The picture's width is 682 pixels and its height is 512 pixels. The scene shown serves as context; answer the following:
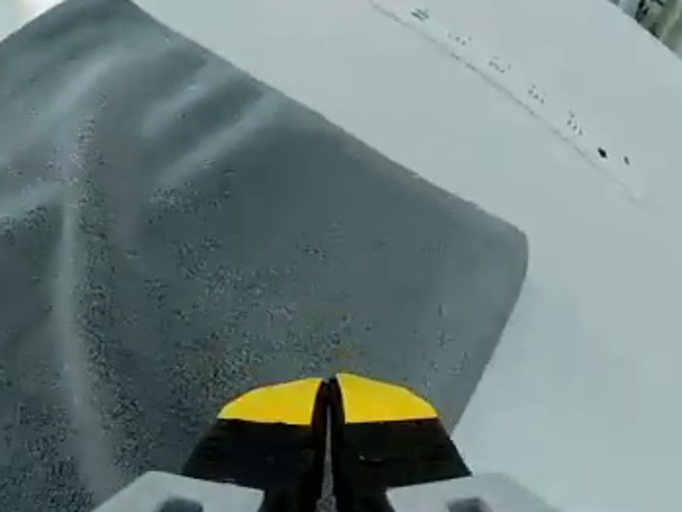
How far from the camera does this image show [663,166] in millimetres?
309

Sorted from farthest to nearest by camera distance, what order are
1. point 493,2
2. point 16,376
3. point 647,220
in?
1. point 493,2
2. point 647,220
3. point 16,376

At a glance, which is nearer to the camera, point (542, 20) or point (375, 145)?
point (375, 145)

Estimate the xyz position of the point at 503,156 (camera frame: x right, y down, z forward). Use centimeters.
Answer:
(10.6, -6.1, 24.7)

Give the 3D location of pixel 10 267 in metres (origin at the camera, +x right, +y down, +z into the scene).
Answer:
(-0.145, 0.011, 0.140)

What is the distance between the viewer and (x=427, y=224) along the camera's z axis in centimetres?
20.1

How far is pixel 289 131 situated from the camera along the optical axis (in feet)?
0.699

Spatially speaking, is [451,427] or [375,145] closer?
[451,427]

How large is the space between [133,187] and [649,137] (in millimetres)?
454

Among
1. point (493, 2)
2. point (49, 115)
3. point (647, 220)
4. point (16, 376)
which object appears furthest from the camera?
point (493, 2)

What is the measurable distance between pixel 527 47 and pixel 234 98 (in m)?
0.298

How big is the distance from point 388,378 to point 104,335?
11.3 cm

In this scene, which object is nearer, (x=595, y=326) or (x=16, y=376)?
(x=16, y=376)

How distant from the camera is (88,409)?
0.417 ft

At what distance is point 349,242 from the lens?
0.188 m

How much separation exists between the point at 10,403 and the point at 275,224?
14.3cm

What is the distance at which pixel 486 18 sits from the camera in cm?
35.1

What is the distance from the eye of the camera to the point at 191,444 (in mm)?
133

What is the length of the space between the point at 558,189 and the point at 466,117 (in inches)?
3.12

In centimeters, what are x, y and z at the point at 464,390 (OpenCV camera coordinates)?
(5.3, 5.9, 16.5)

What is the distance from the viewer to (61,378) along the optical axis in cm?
12.9

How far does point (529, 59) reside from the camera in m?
0.328
